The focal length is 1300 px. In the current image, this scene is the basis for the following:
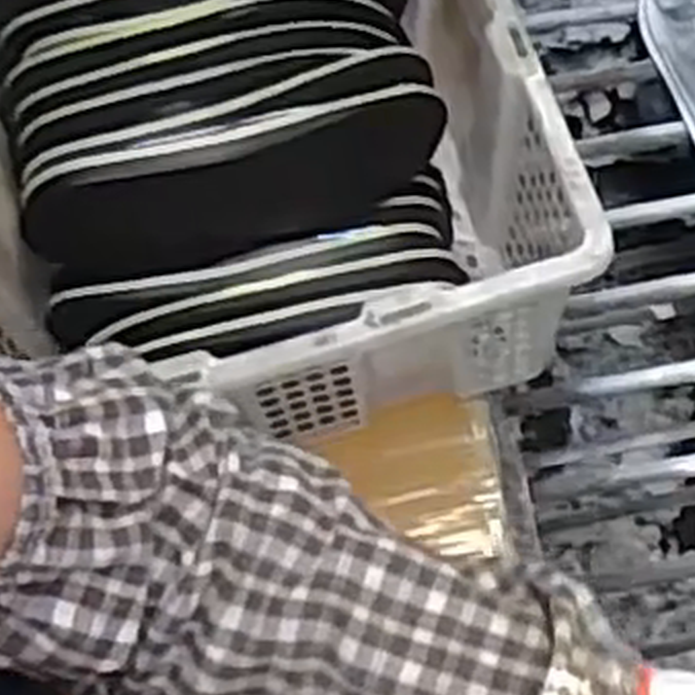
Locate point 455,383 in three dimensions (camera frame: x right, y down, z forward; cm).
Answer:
(6.8, 2.2, 80.6)

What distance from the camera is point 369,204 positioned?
766 mm

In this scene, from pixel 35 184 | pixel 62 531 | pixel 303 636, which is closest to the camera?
pixel 62 531

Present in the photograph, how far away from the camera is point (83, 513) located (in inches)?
16.34

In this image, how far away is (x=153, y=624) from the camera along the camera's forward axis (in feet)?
1.509

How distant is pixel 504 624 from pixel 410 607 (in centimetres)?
3.3

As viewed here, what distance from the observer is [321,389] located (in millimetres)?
732

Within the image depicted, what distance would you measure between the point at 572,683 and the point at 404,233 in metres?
0.411

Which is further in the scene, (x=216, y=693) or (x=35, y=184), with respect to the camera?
(x=35, y=184)

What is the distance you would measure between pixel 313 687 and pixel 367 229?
36.5 cm

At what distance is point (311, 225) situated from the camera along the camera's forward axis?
76.1 cm

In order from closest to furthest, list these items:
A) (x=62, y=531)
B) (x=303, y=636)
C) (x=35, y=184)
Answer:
(x=62, y=531) → (x=303, y=636) → (x=35, y=184)

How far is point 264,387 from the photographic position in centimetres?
67.1

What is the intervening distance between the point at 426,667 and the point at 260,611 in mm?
60

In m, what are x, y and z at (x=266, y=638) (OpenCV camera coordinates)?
(-0.027, 0.100, 0.453)

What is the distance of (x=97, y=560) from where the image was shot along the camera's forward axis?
0.420m

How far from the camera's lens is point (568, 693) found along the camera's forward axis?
411 millimetres

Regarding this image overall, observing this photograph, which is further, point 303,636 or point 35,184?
point 35,184

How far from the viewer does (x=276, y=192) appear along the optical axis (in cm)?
73.5

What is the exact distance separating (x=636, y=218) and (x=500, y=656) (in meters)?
0.550

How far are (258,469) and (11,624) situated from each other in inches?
3.87

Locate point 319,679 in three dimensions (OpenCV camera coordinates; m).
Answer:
(-0.009, 0.115, 0.457)
